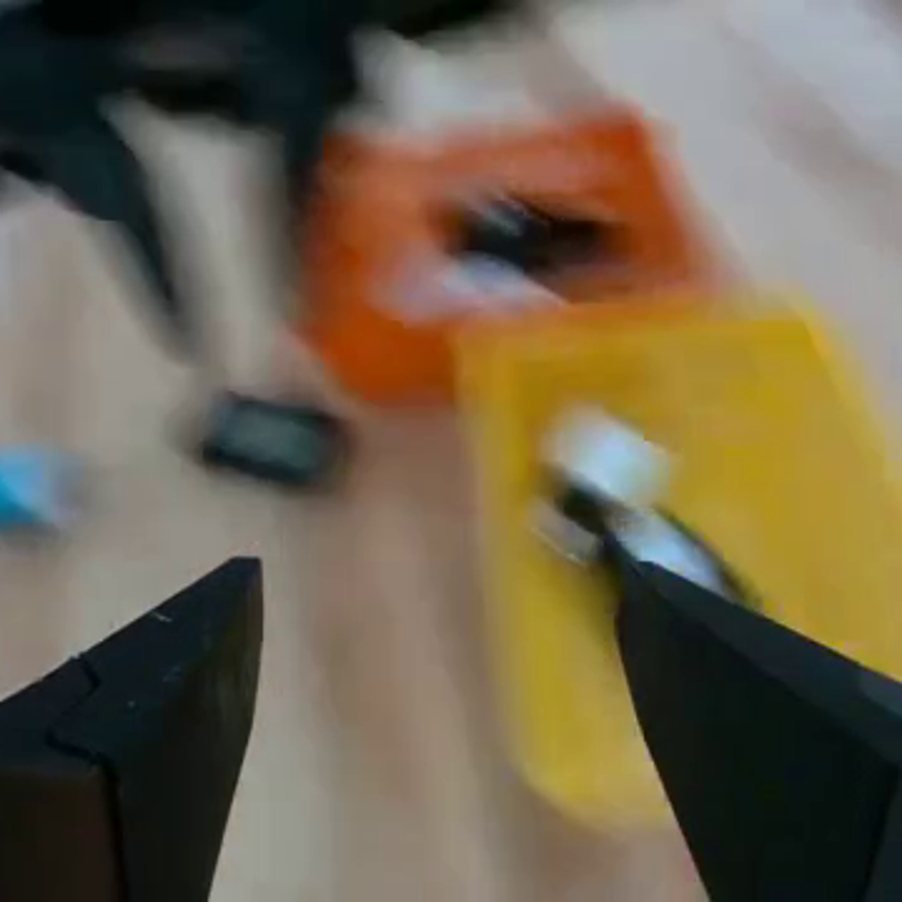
Teleop check — nudging the hand 40 cm forward, would it still be short of the yellow basket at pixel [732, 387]? (yes/no) No
Left or right: where is the yellow basket relative to the jaws? right
